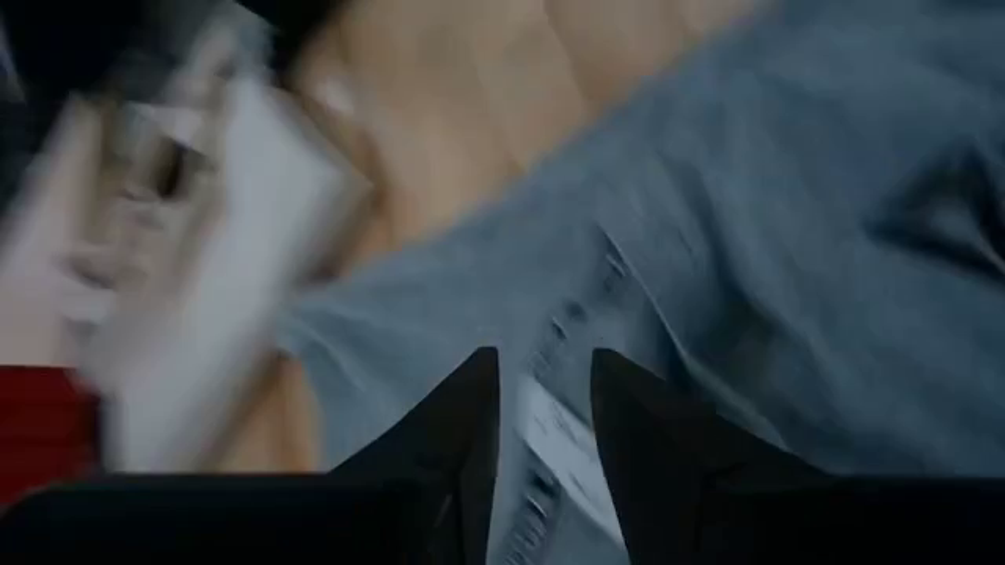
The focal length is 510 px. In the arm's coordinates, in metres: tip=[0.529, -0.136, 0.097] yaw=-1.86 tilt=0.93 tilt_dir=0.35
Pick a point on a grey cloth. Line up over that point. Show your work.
Grey cloth: at (751, 240)
Spot straight below the gripper: (692, 408)
Offset right in the picture ~ 0.028 m
Offset up in the picture ~ 0.052 m
Picture right, in the arm's axes = (cos(yaw), sin(yaw)) = (cos(-1.86), sin(-1.86)) = (-0.285, -0.958)
Picture up, in the arm's axes = (-sin(yaw), cos(yaw)) = (0.958, -0.285)
Move = offset right * picture right + offset up * picture up = 0.028 * (-0.285, -0.958) + 0.052 * (0.958, -0.285) = (0.042, -0.042) m
Target = tip + move = (0.529, -0.136) + (0.042, -0.042) = (0.571, -0.178) m
Length of the move = sqrt(0.042**2 + (-0.042)**2) = 0.059 m
Already lined up (within 0.02 m)? 0.059 >= 0.02, so no
